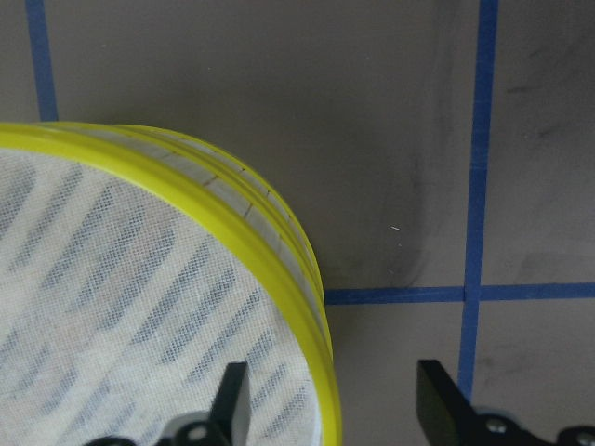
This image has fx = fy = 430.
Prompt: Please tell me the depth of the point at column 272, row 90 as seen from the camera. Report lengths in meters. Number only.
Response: 0.235

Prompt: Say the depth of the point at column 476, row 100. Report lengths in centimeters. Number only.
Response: 23.7

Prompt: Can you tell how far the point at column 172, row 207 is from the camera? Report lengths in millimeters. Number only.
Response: 157

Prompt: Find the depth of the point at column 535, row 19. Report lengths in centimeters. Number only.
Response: 22.8

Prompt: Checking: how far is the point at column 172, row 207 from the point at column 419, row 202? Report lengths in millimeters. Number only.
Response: 148

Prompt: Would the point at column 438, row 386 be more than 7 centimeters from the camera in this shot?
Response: Yes.

